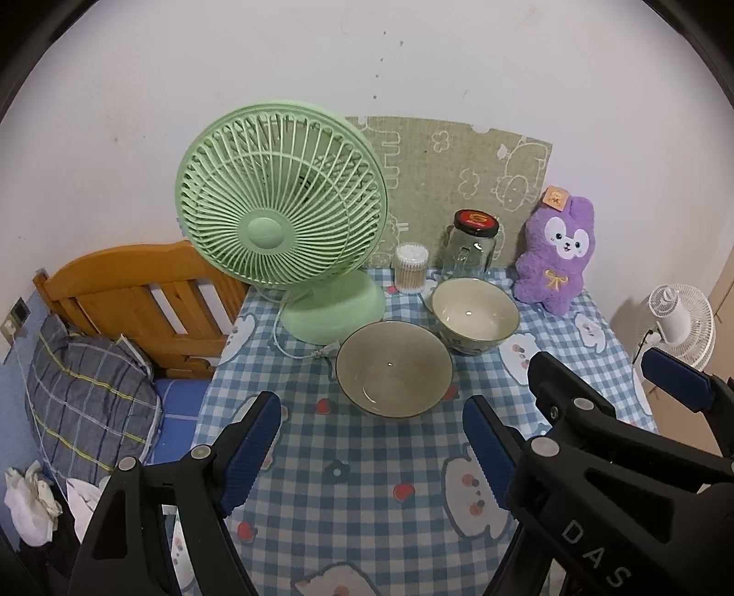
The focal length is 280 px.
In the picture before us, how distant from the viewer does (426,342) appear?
328 mm

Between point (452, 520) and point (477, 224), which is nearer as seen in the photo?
point (452, 520)

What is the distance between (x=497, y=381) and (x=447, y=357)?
0.365ft

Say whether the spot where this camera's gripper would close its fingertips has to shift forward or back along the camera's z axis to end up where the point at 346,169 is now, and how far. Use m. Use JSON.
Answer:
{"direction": "forward", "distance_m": 0.072}

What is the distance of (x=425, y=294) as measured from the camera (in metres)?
0.477

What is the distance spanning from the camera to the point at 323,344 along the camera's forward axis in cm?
40.4

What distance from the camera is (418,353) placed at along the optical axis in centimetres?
33.4

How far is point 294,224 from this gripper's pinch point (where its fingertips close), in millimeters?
162

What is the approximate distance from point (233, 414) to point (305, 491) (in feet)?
0.459

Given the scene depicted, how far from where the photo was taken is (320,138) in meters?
0.182

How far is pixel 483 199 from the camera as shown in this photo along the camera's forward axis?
0.426m

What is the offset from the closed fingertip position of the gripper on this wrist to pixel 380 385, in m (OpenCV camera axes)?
(0.012, 0.043, 0.198)

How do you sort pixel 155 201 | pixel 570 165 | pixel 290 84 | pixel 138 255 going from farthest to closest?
pixel 138 255 → pixel 155 201 → pixel 570 165 → pixel 290 84

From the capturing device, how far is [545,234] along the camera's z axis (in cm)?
39.4

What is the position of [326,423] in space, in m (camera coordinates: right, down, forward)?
(-0.052, 0.124, 0.319)

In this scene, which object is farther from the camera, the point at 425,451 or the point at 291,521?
the point at 425,451

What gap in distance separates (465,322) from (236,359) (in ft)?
1.124

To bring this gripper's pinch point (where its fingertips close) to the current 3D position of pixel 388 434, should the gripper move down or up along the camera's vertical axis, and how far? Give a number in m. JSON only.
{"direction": "down", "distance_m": 0.099}

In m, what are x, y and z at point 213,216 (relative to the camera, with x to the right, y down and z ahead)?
(-0.139, -0.092, 0.210)

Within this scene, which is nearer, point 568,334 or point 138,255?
point 568,334

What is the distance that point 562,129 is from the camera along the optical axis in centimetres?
30.8

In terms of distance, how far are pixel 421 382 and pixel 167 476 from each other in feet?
0.956

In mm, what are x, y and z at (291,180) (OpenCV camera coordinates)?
(-60, -108, 193)

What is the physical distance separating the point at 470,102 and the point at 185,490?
0.490 meters

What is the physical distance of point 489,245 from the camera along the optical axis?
0.393m

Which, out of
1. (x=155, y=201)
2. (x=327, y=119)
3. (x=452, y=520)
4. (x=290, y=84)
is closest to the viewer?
(x=327, y=119)

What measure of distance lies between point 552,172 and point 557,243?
0.438 ft
